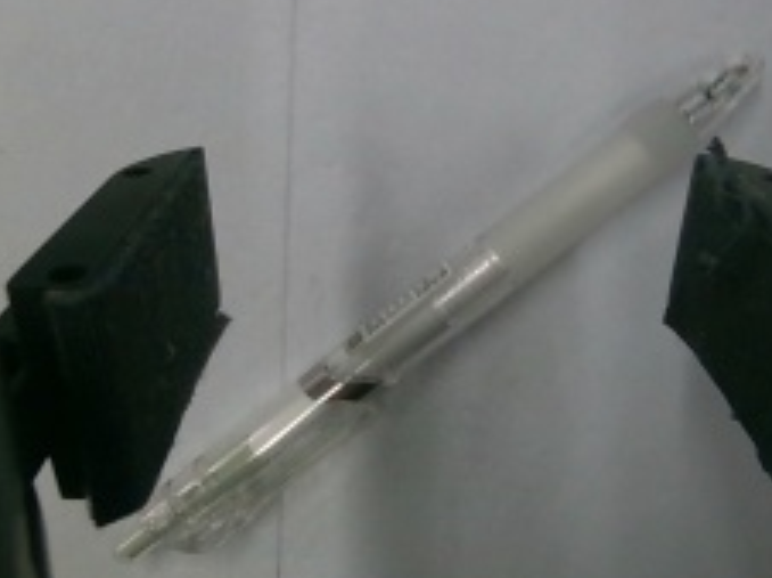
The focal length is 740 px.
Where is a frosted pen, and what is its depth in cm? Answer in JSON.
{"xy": [223, 490], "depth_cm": 14.6}
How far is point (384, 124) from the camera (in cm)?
14.1
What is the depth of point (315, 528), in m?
0.15
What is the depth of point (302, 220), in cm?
14.4
